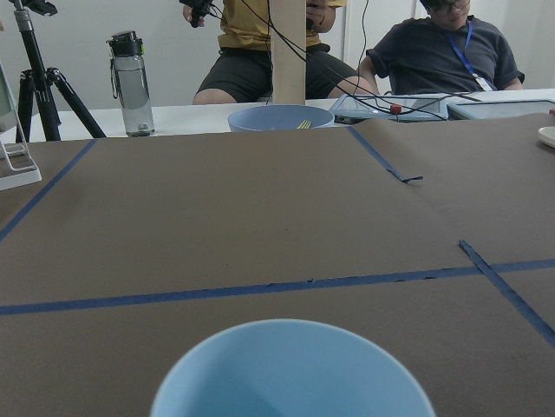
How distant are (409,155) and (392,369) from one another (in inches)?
17.12

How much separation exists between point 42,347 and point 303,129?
0.488 m

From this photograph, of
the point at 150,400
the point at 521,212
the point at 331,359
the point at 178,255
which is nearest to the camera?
the point at 331,359

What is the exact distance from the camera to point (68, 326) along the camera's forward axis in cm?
26.4

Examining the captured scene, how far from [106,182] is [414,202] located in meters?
0.347

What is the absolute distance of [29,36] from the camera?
0.686 metres

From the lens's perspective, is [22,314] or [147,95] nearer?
[22,314]

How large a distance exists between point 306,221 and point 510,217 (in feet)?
0.633

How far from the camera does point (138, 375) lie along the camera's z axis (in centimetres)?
22.9

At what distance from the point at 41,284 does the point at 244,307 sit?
0.519 feet

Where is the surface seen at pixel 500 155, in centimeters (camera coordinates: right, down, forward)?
(29.3, -7.3, 52.9)

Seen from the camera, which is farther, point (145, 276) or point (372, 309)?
point (145, 276)

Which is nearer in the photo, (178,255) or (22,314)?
(22,314)

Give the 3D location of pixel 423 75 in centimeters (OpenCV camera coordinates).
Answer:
(59.4, -55.3, 164.5)

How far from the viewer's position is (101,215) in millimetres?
399

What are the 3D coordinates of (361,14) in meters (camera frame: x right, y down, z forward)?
(0.476, -1.123, 2.307)

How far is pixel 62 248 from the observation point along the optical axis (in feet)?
1.139

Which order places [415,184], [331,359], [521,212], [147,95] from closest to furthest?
[331,359] < [521,212] < [415,184] < [147,95]

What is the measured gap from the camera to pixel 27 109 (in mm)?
746

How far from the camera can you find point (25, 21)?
67.5cm

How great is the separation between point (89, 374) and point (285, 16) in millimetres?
1090

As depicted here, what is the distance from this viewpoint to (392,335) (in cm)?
25.1

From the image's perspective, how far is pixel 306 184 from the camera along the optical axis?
45.7 centimetres
